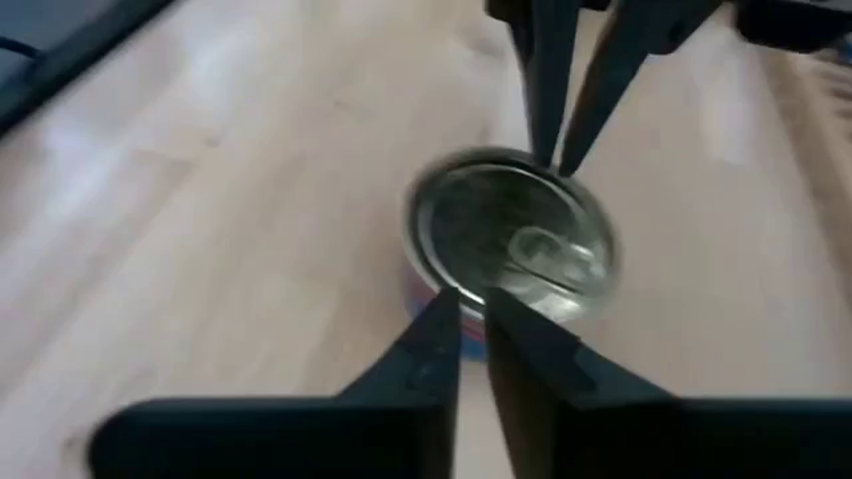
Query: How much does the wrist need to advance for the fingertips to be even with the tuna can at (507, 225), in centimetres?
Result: Around 5.3 centimetres forward.
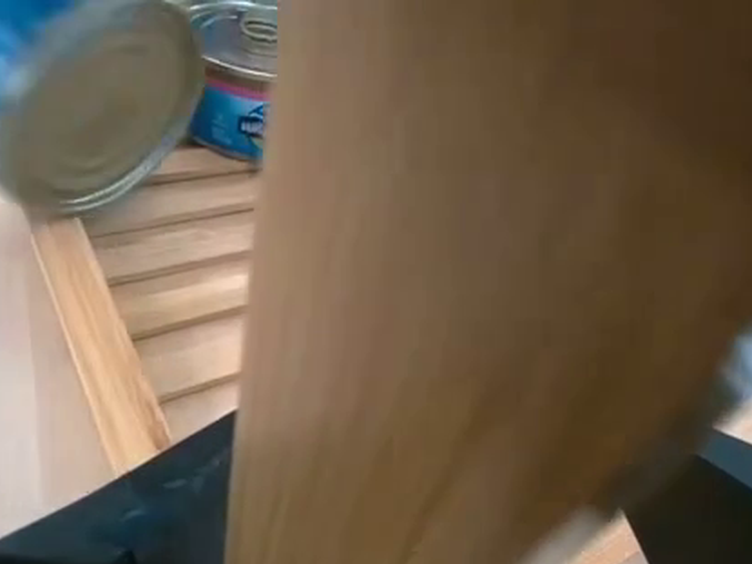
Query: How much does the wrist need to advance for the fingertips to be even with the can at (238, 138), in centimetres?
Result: Around 16.4 centimetres forward.
